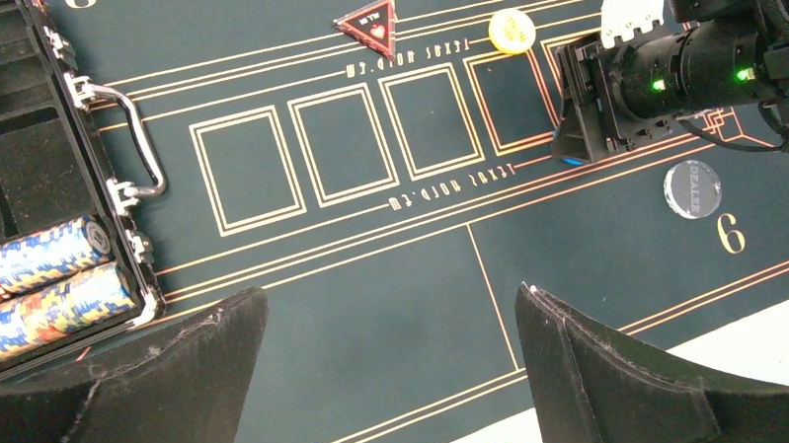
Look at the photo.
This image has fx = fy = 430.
Is the gripper going to be short of the red triangular marker at pixel x=367, y=24 even after moving 15 cm in the direction it points?
(A) No (B) Yes
Answer: (B)
Is the robot's tool lined up with the red triangular marker at pixel x=367, y=24, allowing 4 cm of error?
(A) Yes (B) No
Answer: (B)
Depth reading at the yellow disc at pixel x=510, y=25?
(A) 80.3 cm (B) 45.1 cm (C) 142.9 cm
Answer: (B)
